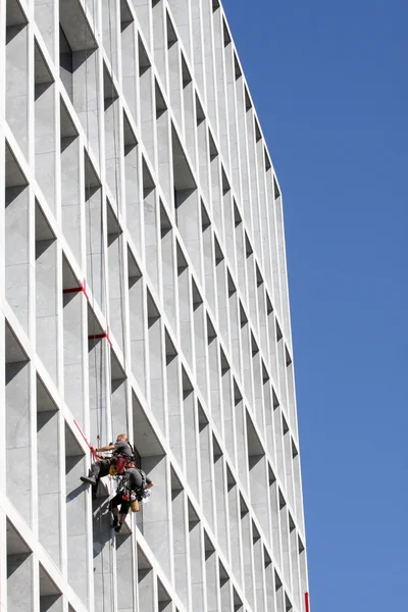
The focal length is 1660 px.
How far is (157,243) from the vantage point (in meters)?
59.0

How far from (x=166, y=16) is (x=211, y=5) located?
526 inches

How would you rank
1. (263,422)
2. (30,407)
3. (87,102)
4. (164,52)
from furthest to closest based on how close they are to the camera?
1. (263,422)
2. (164,52)
3. (87,102)
4. (30,407)

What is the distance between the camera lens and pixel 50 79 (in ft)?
154

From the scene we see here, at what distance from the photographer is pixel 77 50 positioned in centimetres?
5325

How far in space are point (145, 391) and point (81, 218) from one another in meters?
8.34

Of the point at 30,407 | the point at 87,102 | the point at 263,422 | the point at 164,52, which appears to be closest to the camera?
the point at 30,407

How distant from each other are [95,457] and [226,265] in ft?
92.1

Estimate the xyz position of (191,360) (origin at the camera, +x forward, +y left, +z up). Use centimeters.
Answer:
(6312, 48, -207)

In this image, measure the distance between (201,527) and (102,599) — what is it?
1343cm

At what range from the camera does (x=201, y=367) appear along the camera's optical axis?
2598 inches

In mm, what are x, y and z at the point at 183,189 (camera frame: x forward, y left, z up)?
(68750, 865, 4829)

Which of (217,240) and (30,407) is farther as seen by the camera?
(217,240)

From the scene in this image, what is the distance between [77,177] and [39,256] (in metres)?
4.19

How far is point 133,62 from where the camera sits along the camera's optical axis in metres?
58.7

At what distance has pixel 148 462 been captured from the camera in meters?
56.1

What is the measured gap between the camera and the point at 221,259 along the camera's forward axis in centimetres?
7319

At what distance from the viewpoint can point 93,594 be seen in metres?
44.5

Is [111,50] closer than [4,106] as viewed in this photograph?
No

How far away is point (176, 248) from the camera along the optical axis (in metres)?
62.9

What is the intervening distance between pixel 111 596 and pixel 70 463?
498 centimetres

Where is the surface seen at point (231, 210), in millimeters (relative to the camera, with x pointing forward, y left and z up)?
(76938, -1251, 4413)

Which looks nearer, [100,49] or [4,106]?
[4,106]
